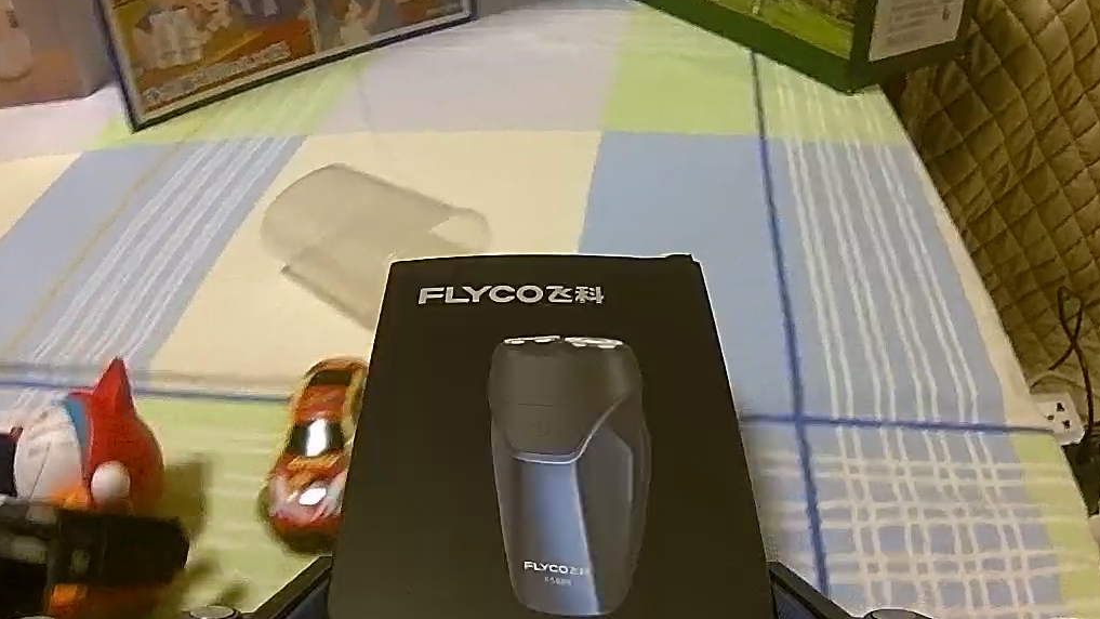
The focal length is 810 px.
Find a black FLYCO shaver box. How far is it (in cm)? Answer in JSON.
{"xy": [550, 582], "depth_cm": 12.2}
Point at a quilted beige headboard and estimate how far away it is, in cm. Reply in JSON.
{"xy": [1096, 143], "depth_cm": 53.4}
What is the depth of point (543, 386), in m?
0.151
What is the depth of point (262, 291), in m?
0.293
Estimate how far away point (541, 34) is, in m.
0.453
